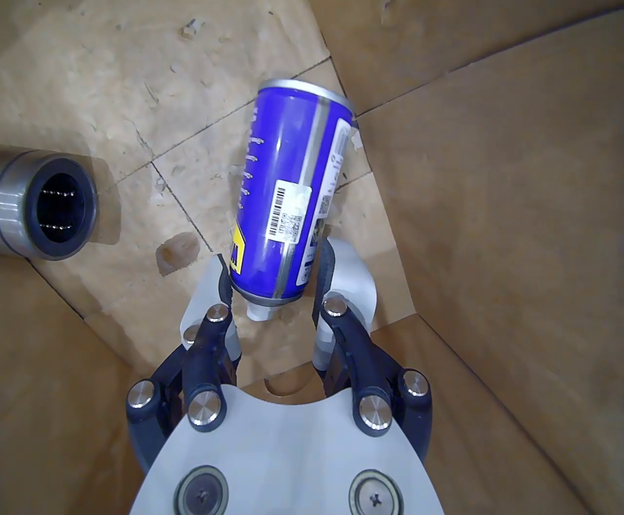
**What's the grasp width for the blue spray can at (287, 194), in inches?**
1.6

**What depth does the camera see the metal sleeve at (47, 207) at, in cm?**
11.6

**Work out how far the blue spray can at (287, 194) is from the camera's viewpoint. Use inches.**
3.8

